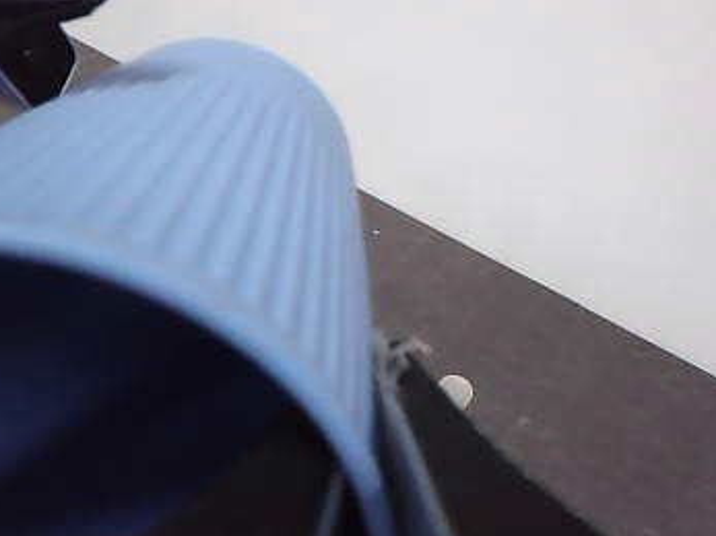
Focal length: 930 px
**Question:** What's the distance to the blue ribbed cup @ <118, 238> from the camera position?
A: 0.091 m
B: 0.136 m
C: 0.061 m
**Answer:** A

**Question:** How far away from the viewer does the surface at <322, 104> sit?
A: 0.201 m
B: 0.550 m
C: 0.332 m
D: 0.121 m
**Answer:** A

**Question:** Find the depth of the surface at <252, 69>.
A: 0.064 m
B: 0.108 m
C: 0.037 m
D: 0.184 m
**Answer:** D

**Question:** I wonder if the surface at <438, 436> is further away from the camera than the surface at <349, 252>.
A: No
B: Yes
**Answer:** A

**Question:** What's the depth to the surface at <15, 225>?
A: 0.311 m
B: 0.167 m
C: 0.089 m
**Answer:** C

